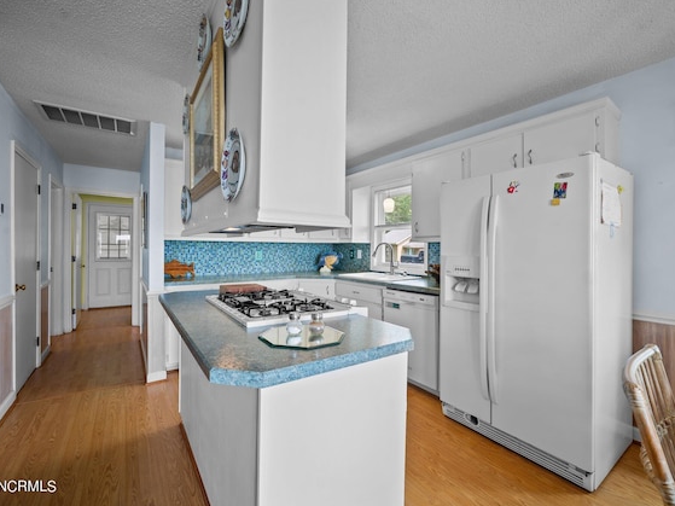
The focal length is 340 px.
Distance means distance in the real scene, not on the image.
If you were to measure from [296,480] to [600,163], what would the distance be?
7.06 ft

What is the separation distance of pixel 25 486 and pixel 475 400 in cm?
269

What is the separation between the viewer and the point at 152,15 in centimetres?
175

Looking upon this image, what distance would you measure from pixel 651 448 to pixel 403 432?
817 millimetres

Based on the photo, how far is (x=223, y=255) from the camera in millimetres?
4136

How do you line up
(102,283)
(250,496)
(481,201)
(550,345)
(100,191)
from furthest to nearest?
(102,283) → (100,191) → (481,201) → (550,345) → (250,496)

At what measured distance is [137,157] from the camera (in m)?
4.45

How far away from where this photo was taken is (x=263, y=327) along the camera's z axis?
56.7 inches

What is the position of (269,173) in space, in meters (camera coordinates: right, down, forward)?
(-0.25, -0.29, 1.23)

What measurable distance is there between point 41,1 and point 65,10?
0.31 feet

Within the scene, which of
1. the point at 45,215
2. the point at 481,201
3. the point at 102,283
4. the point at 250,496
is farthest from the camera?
the point at 102,283

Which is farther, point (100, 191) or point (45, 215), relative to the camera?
point (100, 191)

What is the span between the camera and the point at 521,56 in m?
2.12

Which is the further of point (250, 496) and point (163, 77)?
point (163, 77)

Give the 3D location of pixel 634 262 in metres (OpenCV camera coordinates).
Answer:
(2.03, 0.07, 2.33)

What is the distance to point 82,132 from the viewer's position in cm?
352

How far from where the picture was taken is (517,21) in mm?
1804

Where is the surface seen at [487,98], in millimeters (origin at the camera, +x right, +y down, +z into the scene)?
(1193, -1234, 2704)

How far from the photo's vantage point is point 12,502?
169cm

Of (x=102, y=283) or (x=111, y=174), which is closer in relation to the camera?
(x=111, y=174)

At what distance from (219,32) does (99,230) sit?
22.1 ft

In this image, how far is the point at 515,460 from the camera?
6.87 feet

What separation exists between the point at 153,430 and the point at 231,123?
2171 mm
